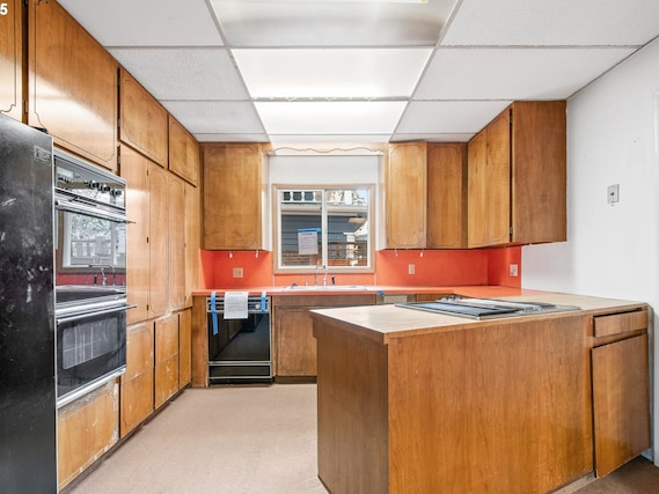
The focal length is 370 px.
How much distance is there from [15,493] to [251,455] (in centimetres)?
121

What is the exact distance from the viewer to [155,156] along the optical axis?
107 inches

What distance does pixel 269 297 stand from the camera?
3439 millimetres

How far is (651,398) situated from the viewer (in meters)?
2.11

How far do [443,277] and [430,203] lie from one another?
34.7 inches

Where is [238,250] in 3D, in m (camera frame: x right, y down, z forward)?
(-0.97, 0.04, 3.89)

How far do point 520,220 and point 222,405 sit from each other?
108 inches

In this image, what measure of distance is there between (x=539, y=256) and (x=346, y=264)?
1.93 m

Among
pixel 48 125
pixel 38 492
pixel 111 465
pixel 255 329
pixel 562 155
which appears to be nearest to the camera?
pixel 38 492

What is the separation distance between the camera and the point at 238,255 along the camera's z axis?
410cm

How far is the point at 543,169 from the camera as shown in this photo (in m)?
2.84

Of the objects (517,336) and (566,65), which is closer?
(517,336)

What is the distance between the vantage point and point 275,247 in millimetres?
4161

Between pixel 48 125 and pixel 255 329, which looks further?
pixel 255 329

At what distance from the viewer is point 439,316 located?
1.59 m

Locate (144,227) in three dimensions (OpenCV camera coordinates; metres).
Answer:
(-1.26, -0.13, 2.49)

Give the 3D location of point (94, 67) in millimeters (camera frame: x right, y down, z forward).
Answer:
(-1283, -979, 1999)

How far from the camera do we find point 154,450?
226cm

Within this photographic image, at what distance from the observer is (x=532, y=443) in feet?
5.19

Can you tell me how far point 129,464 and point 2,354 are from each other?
1.28 meters

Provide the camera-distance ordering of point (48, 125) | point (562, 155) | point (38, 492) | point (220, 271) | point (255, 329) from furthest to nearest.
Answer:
point (220, 271)
point (255, 329)
point (562, 155)
point (48, 125)
point (38, 492)

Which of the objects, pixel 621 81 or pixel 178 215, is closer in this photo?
pixel 621 81

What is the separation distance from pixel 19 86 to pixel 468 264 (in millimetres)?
4008
